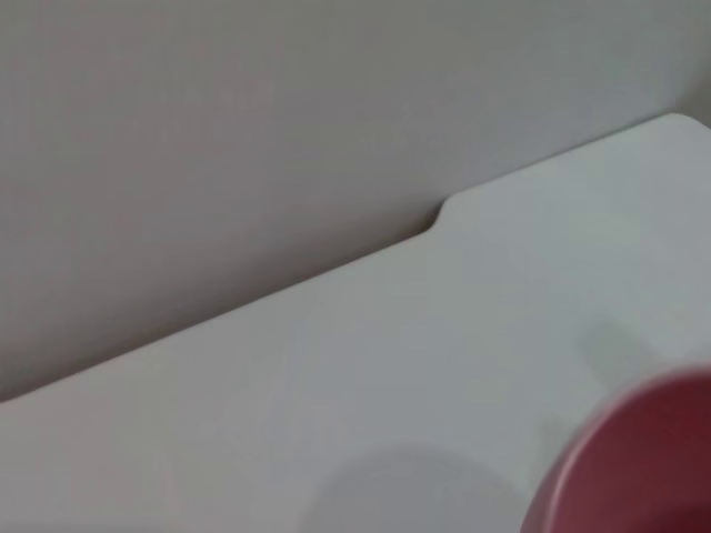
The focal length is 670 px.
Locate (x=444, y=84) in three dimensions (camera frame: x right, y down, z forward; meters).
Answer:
(0.062, -0.118, 0.435)

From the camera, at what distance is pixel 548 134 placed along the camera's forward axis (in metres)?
0.581

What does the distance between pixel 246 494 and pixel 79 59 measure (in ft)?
0.690

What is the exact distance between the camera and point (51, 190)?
0.303m

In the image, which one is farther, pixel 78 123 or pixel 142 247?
pixel 142 247

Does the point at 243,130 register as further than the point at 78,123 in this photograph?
Yes

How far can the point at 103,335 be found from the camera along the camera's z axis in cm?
39.3

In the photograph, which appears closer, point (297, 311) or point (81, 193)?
point (81, 193)

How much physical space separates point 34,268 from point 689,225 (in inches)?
20.15

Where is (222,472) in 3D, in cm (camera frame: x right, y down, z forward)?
(-6.2, 10.1, 33.7)

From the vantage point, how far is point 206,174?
35.6 centimetres

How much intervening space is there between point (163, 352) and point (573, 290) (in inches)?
11.42

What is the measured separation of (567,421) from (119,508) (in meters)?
0.253

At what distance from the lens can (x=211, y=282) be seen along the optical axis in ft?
1.386

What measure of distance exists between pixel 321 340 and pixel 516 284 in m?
0.157

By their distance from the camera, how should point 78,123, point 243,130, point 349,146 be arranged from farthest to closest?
1. point 349,146
2. point 243,130
3. point 78,123

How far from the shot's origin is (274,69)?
335 mm

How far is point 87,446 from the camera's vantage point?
334mm

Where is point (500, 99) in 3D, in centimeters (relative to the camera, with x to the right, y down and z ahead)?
(11.0, -12.3, 49.0)

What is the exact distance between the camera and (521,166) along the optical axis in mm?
589

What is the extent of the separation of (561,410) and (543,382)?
0.020 meters

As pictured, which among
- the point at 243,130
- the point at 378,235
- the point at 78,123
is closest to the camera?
the point at 78,123

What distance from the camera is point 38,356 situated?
37.2cm
